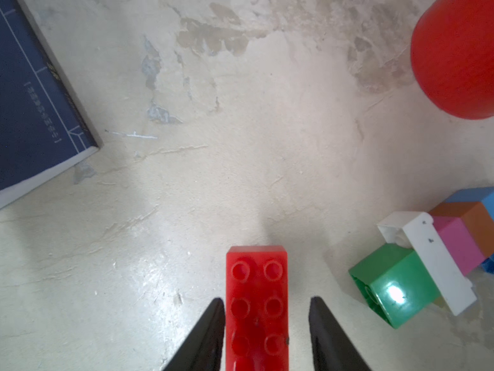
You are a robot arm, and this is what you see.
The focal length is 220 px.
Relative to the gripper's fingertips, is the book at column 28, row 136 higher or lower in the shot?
Higher
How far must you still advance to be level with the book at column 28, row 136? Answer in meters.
About 0.091 m
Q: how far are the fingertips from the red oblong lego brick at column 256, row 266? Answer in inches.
About 0.9 in
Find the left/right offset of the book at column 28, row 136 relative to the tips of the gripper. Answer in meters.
0.173 m left
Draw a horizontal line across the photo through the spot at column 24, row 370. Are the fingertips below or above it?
Above
